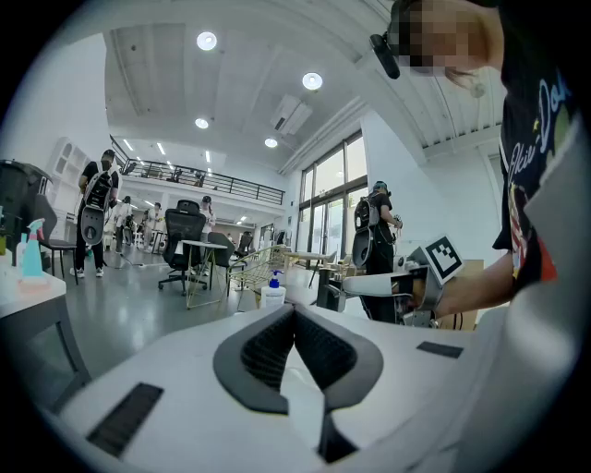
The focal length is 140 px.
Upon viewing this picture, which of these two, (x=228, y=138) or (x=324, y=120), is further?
(x=228, y=138)

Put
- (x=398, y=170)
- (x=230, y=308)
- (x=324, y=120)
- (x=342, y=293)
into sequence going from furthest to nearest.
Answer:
(x=324, y=120), (x=398, y=170), (x=230, y=308), (x=342, y=293)

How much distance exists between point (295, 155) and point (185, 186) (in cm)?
445.5

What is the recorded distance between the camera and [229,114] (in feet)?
12.966

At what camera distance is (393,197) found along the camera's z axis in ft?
7.519

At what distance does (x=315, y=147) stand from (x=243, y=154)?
11.248 ft

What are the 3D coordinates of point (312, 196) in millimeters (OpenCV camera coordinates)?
(726, -1415, 5139)

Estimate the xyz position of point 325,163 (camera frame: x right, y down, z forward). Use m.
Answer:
(1.176, -2.555, 4.726)

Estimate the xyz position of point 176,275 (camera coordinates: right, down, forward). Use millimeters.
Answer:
(-1604, 582, 1552)

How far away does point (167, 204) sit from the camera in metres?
4.147

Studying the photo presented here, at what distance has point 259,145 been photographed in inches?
215.67

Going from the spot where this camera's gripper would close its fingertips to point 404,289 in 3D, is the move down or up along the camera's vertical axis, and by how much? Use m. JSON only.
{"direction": "down", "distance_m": 0.024}

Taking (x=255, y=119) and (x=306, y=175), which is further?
(x=306, y=175)

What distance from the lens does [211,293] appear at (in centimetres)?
160.4

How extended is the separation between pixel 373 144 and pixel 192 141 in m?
7.097

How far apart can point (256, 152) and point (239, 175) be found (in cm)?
134.0

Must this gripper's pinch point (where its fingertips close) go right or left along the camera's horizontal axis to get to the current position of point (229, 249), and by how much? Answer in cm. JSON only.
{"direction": "left", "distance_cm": 76.2}

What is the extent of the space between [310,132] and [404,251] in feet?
16.686

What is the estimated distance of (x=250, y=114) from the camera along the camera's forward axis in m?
4.025

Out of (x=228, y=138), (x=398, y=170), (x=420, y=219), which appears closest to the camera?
(x=420, y=219)

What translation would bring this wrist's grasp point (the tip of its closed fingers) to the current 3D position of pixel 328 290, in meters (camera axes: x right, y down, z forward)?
(0.118, 0.152, 0.365)

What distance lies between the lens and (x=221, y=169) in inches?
221.39

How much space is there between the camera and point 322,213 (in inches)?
178.56

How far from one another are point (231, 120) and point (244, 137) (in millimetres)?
899

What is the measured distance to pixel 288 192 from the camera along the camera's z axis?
20.532 ft

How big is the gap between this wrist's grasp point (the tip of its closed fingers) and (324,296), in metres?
0.415
